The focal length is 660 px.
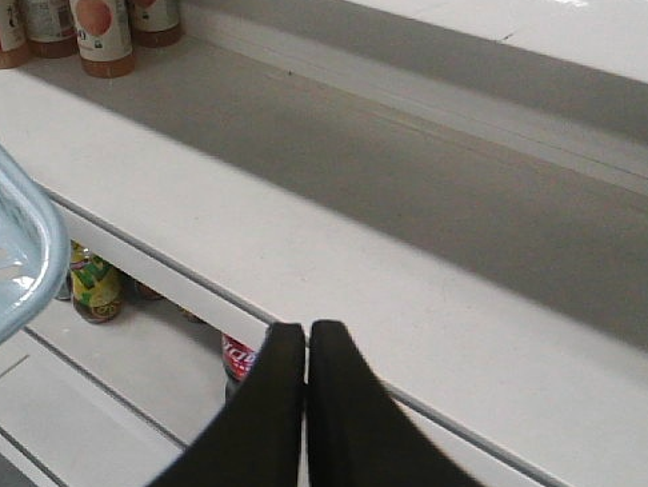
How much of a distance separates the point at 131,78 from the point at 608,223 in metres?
0.56

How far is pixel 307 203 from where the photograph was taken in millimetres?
623

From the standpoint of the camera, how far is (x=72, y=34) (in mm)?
796

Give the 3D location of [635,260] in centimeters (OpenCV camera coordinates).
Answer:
(26.6, 1.4, 57.8)

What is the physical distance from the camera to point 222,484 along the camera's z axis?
7.0cm

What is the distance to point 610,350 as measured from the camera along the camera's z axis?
49.9 cm

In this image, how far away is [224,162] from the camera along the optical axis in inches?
26.49

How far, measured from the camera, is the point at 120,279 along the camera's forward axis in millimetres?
901

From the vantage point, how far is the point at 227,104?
0.77 metres

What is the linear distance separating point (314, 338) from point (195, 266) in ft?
1.49

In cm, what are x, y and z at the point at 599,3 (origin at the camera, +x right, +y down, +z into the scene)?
(9.7, -8.5, 23.3)

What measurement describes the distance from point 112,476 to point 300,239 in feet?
1.45

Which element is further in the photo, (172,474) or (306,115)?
(306,115)

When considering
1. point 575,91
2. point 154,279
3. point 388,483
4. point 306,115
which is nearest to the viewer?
point 388,483

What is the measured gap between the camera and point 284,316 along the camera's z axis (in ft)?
1.67

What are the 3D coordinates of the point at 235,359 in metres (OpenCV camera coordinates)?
(-0.089, 0.117, 0.670)

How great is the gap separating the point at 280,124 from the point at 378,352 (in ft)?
1.11

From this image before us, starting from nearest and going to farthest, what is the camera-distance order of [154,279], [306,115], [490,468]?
[490,468], [154,279], [306,115]

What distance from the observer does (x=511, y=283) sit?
1.803 feet

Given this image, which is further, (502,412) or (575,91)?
(575,91)

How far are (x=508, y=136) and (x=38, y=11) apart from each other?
1.825 feet

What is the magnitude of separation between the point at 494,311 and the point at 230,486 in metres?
0.48

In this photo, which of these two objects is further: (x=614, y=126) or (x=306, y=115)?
(x=306, y=115)
